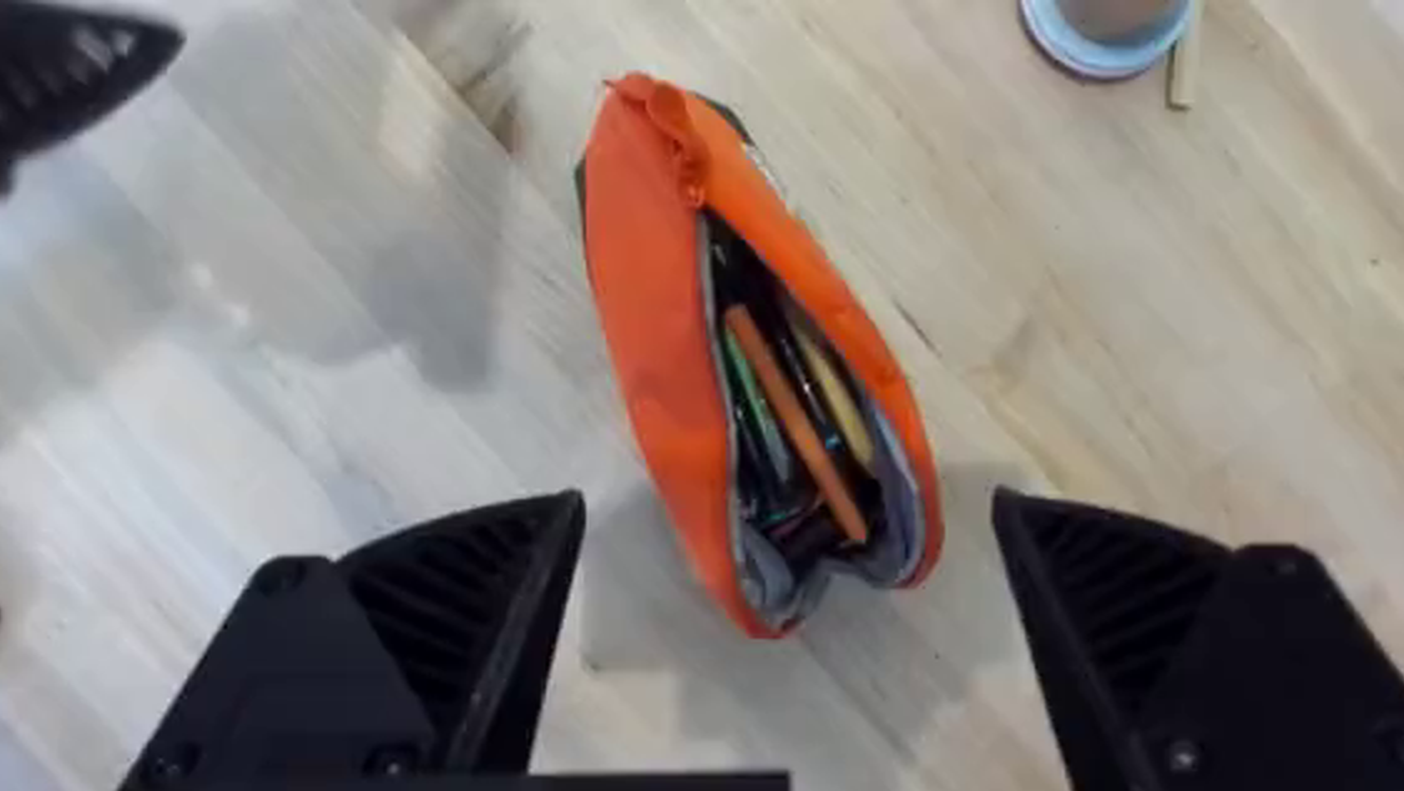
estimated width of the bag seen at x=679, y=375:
3.9 inches
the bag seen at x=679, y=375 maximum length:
8.4 inches
